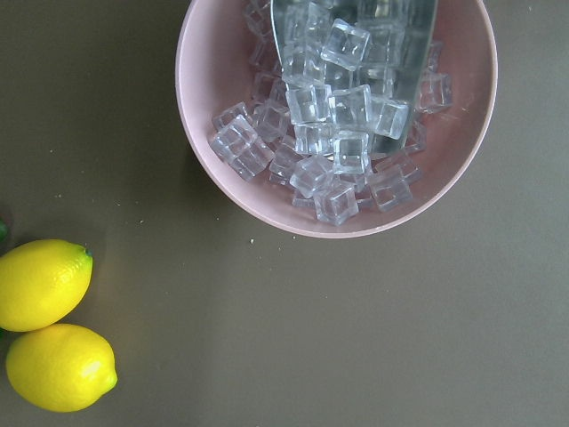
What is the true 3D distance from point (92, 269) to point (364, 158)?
The distance is about 23.9 cm.

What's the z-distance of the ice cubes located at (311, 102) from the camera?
I'd say 26.3 cm.

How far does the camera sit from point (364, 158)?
26.6 cm from the camera.

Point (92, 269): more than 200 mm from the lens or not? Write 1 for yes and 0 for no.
1

